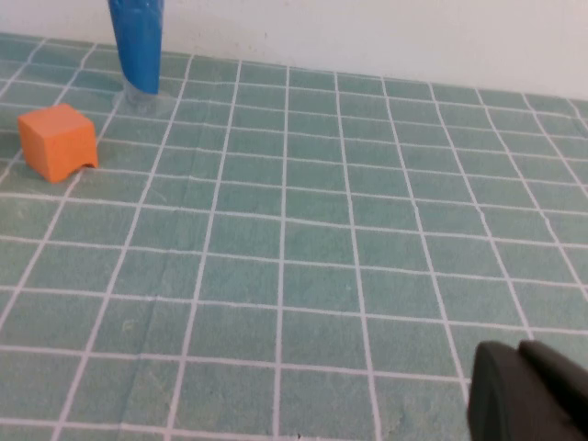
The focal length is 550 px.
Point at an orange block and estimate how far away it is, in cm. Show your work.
Location: (58, 138)
Endpoints: (23, 152), (94, 133)
Size in the image = sqrt((94 - 23)^2 + (152 - 133)^2) = 73 px
Real size: about 5.0 cm
Distance from the camera = focal length * real size / size in the image = 550 * 5.0 / 73 = 37.7 cm
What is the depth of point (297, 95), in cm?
53.6
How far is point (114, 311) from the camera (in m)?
0.309
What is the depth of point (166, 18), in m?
0.554
